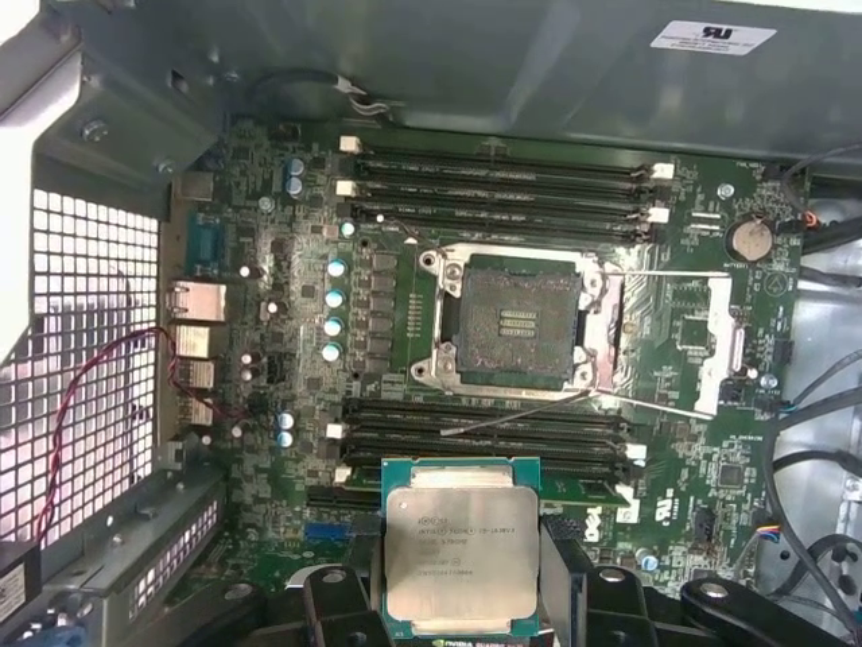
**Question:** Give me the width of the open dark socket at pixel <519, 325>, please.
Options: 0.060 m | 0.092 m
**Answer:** 0.092 m

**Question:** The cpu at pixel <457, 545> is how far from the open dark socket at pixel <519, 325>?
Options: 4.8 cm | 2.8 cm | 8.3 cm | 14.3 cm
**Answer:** 14.3 cm

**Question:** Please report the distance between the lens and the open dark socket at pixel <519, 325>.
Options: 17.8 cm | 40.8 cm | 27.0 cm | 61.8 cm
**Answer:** 27.0 cm

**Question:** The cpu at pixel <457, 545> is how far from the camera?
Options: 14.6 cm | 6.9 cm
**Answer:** 14.6 cm

